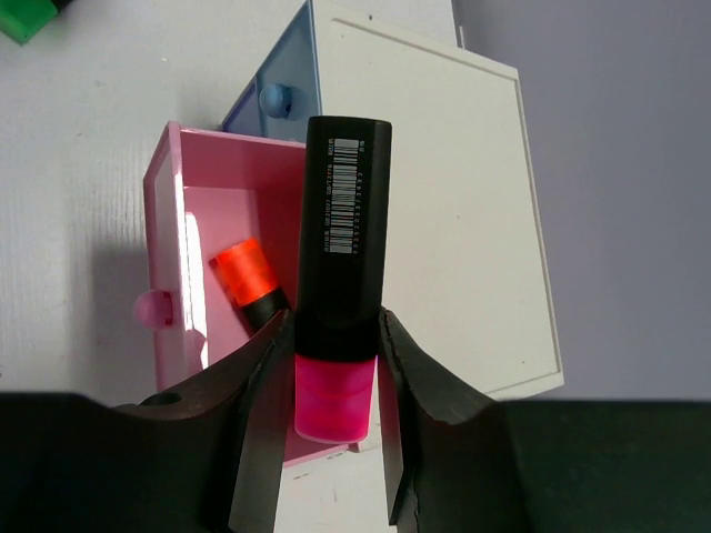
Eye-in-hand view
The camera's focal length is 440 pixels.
1. Fingertips to the pulled-out pink drawer @ (x=218, y=189): how far in millimeters? A rough figure will do.
Roughly 146 millimetres.
2. How much farther forward along the gripper's pointing direction is the green cap @ (x=23, y=17) than the fingertips in millimeters? A rough figure will do.
Roughly 216 millimetres.
3. Estimate how far the green cap @ (x=23, y=17) sits to the left or right of the gripper tips. Measure in millimeters. A rough figure will do.
206 millimetres left.
